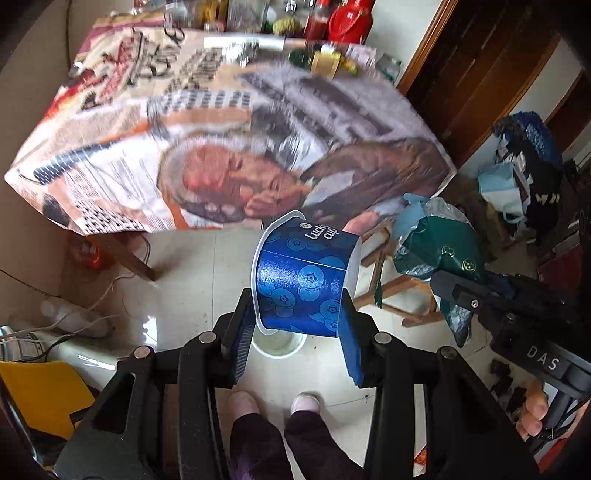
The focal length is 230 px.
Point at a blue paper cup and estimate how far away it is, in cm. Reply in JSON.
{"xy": [304, 262], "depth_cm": 10.3}
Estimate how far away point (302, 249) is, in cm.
10.7
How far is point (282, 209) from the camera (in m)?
0.334
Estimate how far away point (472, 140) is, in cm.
113.5
